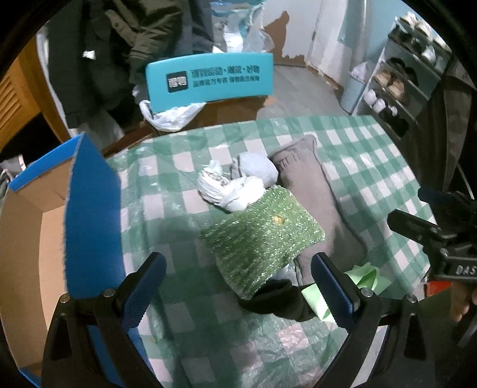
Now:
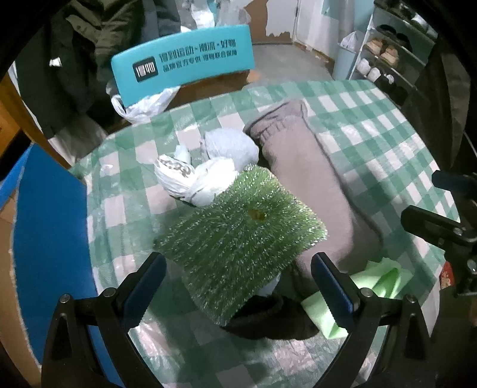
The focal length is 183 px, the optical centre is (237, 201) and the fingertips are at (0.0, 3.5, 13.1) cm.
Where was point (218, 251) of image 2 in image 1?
[251, 242]
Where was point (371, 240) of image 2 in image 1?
[357, 249]
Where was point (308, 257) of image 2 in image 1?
[308, 256]
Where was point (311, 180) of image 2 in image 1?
[315, 200]
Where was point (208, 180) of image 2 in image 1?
[242, 192]
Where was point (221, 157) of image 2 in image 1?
[254, 176]
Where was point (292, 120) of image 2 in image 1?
[306, 153]
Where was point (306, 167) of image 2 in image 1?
[313, 190]
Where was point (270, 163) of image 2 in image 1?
[285, 184]
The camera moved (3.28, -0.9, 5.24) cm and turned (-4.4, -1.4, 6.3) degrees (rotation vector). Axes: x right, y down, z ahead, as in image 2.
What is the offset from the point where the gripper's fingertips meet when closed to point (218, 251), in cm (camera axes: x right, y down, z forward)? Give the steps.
Same point in image 1: (251, 242)
Lens distortion: small
Corrected for the turn = (251, 242) rotated by (4.4, 1.4, -6.3) degrees = (259, 226)
Parallax in x = 259 - 218 = 41 px
Pixels from centre = 259 - 237 = 22 px
Depth = (focal length * move right - pixels from centre * move ahead) / parallax = (183 * 3.28 - 22 * 5.24) / 41 = (600.24 - 115.28) / 41 = 484.96 / 41 = 11.8 cm
Right of the camera = (x - centre x) * depth / focal length = (218 - 237) * 11.8 / 183 = -1.2 cm
Down from the camera = (y - centre y) * depth / focal length = (251 - 201) * 11.8 / 183 = 3.2 cm
Offset = (right, down, depth) - fingertips = (-1.2, 3.2, 11.8) - (0.0, 3.5, 13.1) = (-1.2, -0.3, -1.3) cm
Between the fingers? yes
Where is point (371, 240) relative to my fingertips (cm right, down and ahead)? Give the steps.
Same point in image 1: (357, 249)
Lens distortion: large, but it has little effect on this depth
Corrected for the turn = (357, 249) rotated by (4.4, 1.4, -6.3) degrees = (366, 221)
Parallax in y = 221 - 240 = -19 px
Pixels from centre = 221 - 201 = 20 px
Depth = (focal length * move down - pixels from centre * move ahead) / parallax = (183 * (-0.9) - 20 * 5.24) / (-19) = (-164.7 - 104.8) / (-19) = -269.5 / (-19) = 14.2 cm
Right of the camera ≈ 13.1 cm
Down from the camera ≈ 3.8 cm
Offset = (right, down, depth) - fingertips = (13.1, 3.8, 14.2) - (0.0, 3.5, 13.1) = (13.1, 0.3, 1.1) cm
Between the fingers? no
